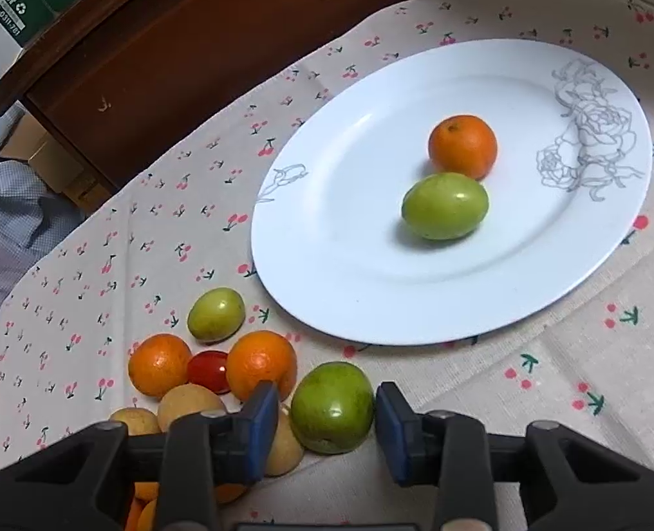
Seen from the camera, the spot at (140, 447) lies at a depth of 9 centimetres.
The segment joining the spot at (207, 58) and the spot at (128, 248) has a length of 19 centimetres.
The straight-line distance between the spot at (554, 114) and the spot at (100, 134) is 42 centimetres.
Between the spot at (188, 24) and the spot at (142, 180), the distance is 15 centimetres.
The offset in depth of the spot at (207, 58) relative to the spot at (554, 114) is 19 centimetres.
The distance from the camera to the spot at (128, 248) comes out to 35 centimetres.
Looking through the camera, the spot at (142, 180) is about 40 centimetres away.
